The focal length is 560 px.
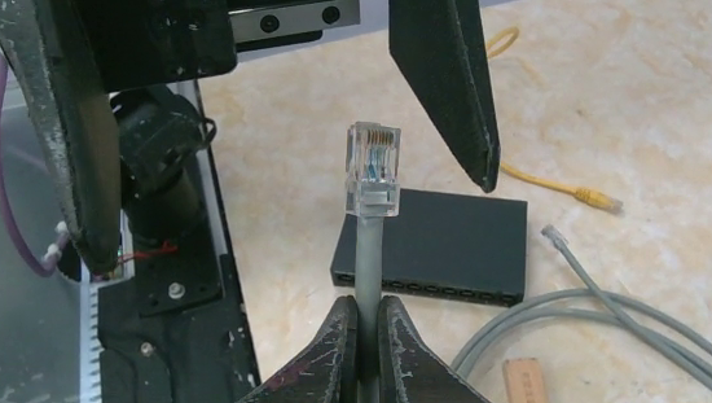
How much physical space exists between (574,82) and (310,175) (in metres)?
0.328

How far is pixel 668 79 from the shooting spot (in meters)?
0.636

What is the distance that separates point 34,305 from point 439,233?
0.353m

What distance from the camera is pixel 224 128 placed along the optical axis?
63.5cm

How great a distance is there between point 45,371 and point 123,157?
18.2 cm

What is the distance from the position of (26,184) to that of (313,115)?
1.004 feet

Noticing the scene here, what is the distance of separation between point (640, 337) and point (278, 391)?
1.379 ft

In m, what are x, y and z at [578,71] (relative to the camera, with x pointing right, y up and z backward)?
(0.264, 0.153, -0.656)

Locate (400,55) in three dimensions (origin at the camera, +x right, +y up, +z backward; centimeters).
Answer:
(1.4, 4.3, -16.8)

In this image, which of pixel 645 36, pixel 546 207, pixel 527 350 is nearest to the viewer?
pixel 527 350

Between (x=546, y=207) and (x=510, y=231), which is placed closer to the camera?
(x=510, y=231)

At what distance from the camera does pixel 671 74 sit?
640 mm

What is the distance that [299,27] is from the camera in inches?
7.26

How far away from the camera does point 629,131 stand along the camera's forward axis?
581mm

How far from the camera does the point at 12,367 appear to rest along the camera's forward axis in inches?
17.65

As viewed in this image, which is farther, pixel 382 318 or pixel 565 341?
pixel 565 341

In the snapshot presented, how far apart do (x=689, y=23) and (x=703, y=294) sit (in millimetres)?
429

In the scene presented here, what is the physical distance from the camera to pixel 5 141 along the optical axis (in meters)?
0.641

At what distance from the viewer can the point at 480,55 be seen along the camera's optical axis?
0.423ft

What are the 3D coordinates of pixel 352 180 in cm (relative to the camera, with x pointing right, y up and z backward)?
(-0.1, 0.5, -13.5)

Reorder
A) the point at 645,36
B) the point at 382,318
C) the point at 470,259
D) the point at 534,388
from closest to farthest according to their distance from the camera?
1. the point at 382,318
2. the point at 534,388
3. the point at 470,259
4. the point at 645,36

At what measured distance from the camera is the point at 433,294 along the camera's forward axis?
18.13 inches

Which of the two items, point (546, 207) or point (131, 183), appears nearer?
point (131, 183)
